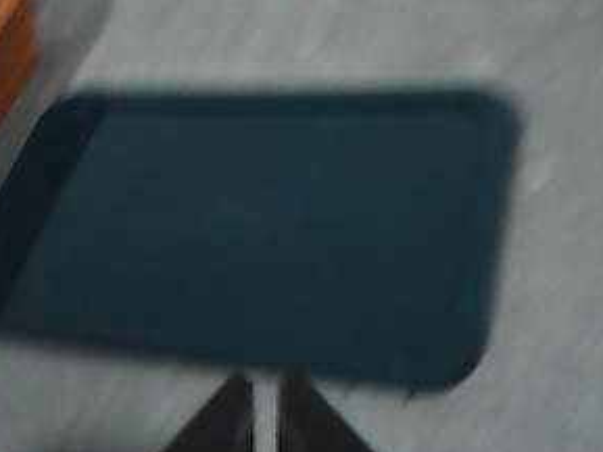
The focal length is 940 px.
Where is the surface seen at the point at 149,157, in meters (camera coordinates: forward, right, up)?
(0.492, -0.080, 0.036)

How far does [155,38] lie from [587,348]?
314 mm

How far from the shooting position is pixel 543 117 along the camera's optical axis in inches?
17.16

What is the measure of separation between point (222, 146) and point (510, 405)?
20.0 cm

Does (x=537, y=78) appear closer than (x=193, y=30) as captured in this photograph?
Yes

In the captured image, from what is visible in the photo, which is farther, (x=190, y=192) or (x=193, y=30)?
(x=193, y=30)

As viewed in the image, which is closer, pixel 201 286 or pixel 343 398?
pixel 343 398

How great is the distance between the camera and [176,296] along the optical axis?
43.0cm

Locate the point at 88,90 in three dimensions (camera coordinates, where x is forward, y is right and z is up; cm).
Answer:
(53.5, -12.3, 7.8)

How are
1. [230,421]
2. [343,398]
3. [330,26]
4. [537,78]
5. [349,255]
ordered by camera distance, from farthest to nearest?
[330,26] > [537,78] > [349,255] > [343,398] > [230,421]

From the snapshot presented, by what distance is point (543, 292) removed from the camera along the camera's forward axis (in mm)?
384

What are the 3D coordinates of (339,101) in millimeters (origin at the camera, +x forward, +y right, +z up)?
(473, 19, 63)

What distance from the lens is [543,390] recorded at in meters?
0.360

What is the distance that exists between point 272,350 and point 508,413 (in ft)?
0.324

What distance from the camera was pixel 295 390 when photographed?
0.115 meters

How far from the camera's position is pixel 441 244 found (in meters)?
0.407

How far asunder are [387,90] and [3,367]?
0.229 metres

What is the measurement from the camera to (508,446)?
35.1 centimetres

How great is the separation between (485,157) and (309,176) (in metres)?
0.083

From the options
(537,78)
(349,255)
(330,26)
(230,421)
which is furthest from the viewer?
(330,26)

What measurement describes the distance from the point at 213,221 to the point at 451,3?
17.5cm

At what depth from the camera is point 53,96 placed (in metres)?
0.548

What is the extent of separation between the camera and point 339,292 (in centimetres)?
40.7
